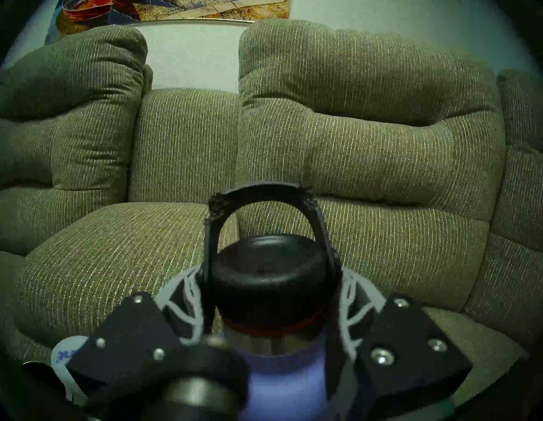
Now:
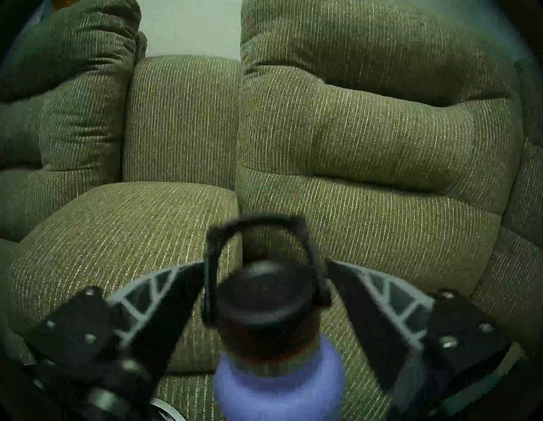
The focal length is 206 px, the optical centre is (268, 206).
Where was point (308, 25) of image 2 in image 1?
[297, 61]
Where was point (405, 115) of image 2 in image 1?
[387, 136]
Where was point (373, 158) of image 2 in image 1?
[360, 176]
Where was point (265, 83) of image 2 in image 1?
[261, 114]
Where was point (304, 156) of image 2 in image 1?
[297, 177]
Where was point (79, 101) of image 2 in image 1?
[91, 127]
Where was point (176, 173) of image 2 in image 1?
[179, 195]
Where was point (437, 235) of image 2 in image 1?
[425, 245]
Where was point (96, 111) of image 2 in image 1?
[107, 137]
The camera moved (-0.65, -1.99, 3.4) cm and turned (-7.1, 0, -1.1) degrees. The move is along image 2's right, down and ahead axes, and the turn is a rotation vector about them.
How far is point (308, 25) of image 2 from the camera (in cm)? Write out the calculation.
In image 1: (297, 61)
Lens distortion: too large to triangulate
Depth ≈ 36.2 cm
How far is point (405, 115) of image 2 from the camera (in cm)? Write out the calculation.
In image 1: (387, 136)
Lens distortion: too large to triangulate
Depth ≈ 36.0 cm
